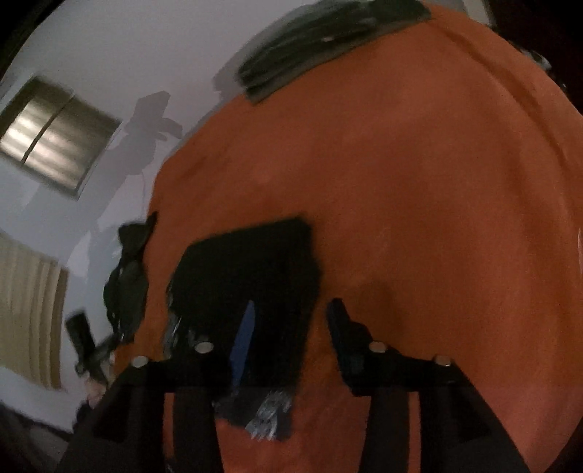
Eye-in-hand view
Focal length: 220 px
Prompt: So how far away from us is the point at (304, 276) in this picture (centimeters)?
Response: Approximately 24.9 cm.

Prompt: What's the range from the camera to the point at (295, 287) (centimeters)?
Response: That's 24.6 cm.

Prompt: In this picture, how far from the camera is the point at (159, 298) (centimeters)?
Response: I'd say 52.6 cm.

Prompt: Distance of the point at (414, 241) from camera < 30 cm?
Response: yes

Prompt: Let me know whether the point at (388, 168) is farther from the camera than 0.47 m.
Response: no

